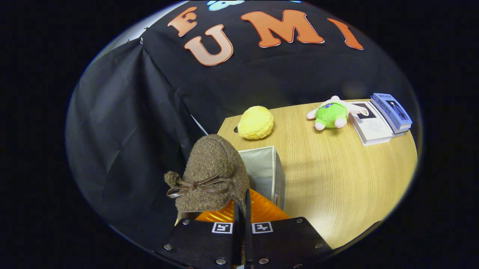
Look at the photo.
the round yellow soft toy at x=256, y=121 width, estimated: 14.3 cm
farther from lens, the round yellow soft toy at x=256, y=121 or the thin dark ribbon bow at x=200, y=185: The round yellow soft toy
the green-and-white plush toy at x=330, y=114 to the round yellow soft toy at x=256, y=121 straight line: 28.2 cm
